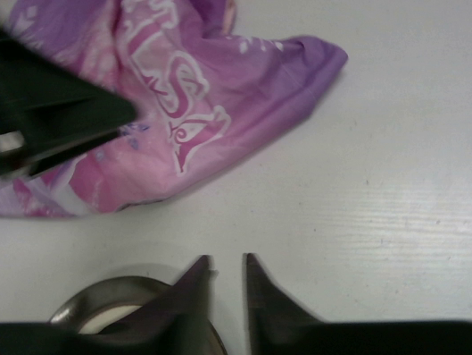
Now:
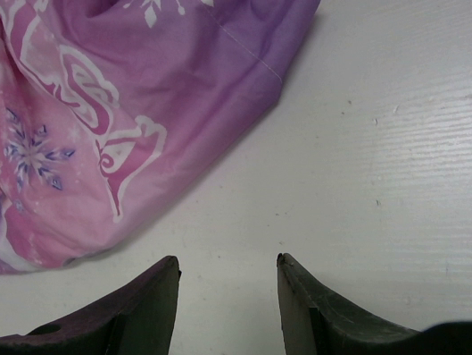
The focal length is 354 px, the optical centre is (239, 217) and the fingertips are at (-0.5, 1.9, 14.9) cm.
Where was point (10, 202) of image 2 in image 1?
[85, 154]
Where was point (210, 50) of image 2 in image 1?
[272, 76]
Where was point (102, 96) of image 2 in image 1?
[192, 89]
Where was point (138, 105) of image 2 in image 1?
[220, 98]
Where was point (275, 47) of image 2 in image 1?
[317, 82]
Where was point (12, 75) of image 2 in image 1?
[117, 65]
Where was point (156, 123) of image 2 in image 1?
[226, 114]
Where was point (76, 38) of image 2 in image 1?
[188, 49]
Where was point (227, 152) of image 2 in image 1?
[271, 141]
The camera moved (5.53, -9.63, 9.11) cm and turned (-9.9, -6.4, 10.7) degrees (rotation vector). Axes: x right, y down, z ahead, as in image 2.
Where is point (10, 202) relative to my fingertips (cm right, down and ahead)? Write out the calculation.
Same point in image 1: (85, 154)
Lens distortion: small
Without the rotation = (85, 154) rotated by (9.9, 6.4, -10.7) degrees = (110, 119)
Shift in x = 110 - 10 = 100 px
Pixels from centre = 110 - 239 = -129 px
Depth = (focal length * move right - pixels from centre * move ahead) / shift = (354 * 5.53 - (-129) * 9.11) / 100 = (1957.62 - (-1175.19)) / 100 = 3132.81 / 100 = 31.3 cm
Right of the camera ≈ -20.6 cm
Down from the camera ≈ -1.3 cm
Offset = (right, down, depth) - fingertips = (-20.6, -1.3, 31.3) - (-0.5, 1.9, 14.9) = (-20.1, -3.2, 16.4) cm
Would the fingertips close on that exact spot? no
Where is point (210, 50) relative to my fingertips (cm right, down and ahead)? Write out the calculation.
Same point in image 1: (272, 76)
Lens distortion: small
Without the rotation = (272, 76) rotated by (9.9, 6.4, -10.7) degrees = (281, -11)
Shift in x = 281 - 210 = 71 px
Pixels from centre = 281 - 239 = 42 px
Depth = (focal length * move right - pixels from centre * move ahead) / shift = (354 * 5.53 - 42 * 9.11) / 71 = (1957.62 - 382.62) / 71 = 1575 / 71 = 22.2 cm
Right of the camera = (x - centre x) * depth / focal length = (210 - 239) * 22.2 / 354 = -1.8 cm
Down from the camera = (y - centre y) * depth / focal length = (50 - 217) * 22.2 / 354 = -10.5 cm
Offset = (right, down, depth) - fingertips = (-1.8, -10.5, 22.2) - (-0.5, 1.9, 14.9) = (-1.3, -12.4, 7.3) cm
Would the fingertips close on that exact spot? no
